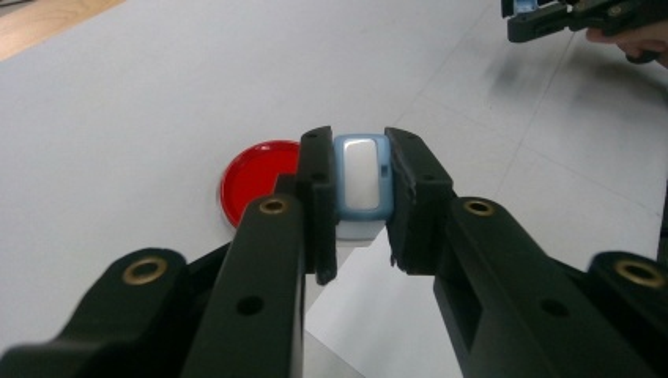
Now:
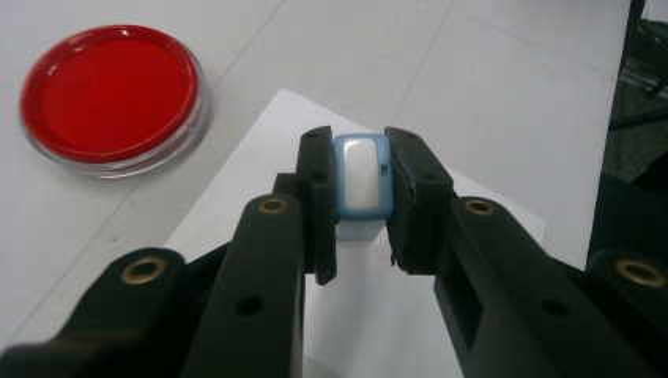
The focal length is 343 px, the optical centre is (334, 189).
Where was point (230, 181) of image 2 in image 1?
[357, 265]
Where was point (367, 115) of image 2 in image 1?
hidden
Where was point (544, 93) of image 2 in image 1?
[600, 220]
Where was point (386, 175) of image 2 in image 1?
moved
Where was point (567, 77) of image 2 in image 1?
[620, 208]
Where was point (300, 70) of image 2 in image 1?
hidden
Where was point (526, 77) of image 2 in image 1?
[585, 205]
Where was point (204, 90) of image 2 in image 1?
hidden
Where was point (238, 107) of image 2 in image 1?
hidden
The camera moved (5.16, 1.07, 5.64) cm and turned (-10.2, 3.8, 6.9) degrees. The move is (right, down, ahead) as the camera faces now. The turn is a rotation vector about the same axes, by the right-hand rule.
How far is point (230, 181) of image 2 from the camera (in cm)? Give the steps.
Same point in image 1: (357, 265)
Lens distortion: small
Corrected for the turn = (357, 265) rotated by (10.2, -3.8, -6.9) degrees = (339, 201)
Parallax in x = 339 - 230 = 109 px
Pixels from centre = 339 - 334 = 5 px
Depth = (focal length * move right - pixels from centre * move ahead) / parallax = (343 * 5.16 - 5 * 5.64) / 109 = (1769.88 - 28.2) / 109 = 1741.68 / 109 = 16.0 cm
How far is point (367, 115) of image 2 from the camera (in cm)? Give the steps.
Same point in image 1: hidden, so can't triangulate
Depth by eye ≈ 17.9 cm
